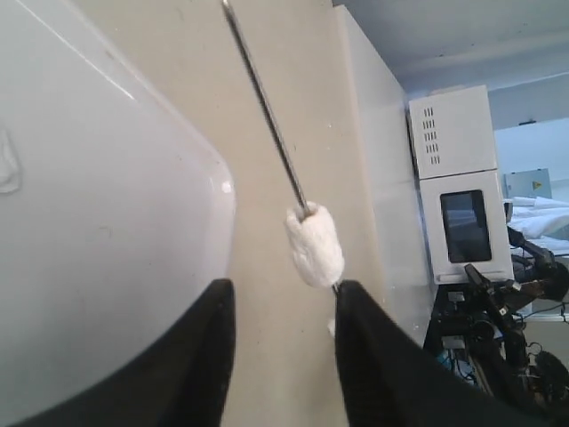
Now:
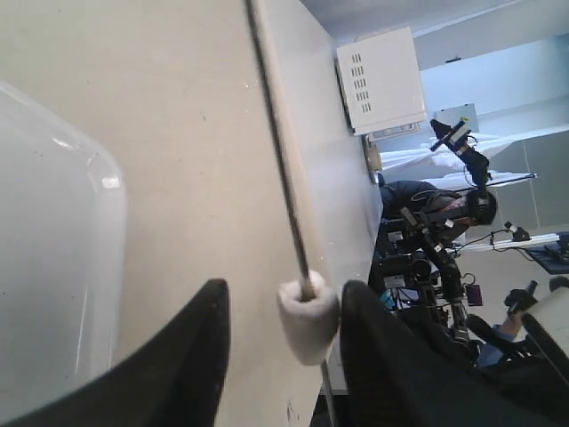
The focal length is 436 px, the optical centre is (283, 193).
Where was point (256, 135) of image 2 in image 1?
[333, 171]
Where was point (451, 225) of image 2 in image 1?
[518, 288]
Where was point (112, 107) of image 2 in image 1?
[230, 128]
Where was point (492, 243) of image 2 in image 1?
[562, 314]
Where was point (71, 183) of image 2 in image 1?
[199, 183]
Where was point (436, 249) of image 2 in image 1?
[501, 312]
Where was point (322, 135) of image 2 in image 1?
[390, 181]
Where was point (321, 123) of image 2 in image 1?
[390, 169]
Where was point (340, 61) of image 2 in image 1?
[412, 114]
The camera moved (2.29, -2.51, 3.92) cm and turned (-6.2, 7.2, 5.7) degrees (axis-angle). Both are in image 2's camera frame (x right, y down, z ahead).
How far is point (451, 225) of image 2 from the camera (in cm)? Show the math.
In image 1: (518, 288)
Lens distortion: small
With the camera's turn undone = (518, 288) rotated by (6.2, -7.2, -5.7) degrees = (454, 216)
Shift in y = 216 − 225 = -9 px, too small to triangulate
Estimated depth ≈ 130.9 cm
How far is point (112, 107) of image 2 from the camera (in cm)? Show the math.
In image 1: (230, 128)
Lens distortion: small
With the camera's turn undone = (230, 128) rotated by (6.2, -7.2, -5.7) degrees = (162, 85)
Shift in x = 162 − 112 = 50 px
Pixels from centre = 162 − 283 = -121 px
Depth = (focal length × move right − pixels from centre × move ahead) ÷ shift = (436 × 2.29 − (-121) × 3.92) ÷ 50 = (998.44 − (-474.32)) ÷ 50 = 1472.76 ÷ 50 = 29.5 cm
